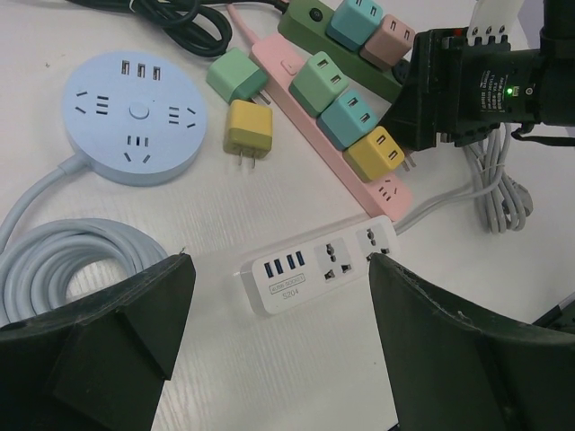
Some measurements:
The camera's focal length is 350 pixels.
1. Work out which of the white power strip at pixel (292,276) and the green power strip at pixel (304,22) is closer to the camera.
white power strip
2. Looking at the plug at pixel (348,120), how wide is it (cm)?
4.8
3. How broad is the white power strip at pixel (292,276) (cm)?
4.7
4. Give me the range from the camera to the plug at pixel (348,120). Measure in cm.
31.7
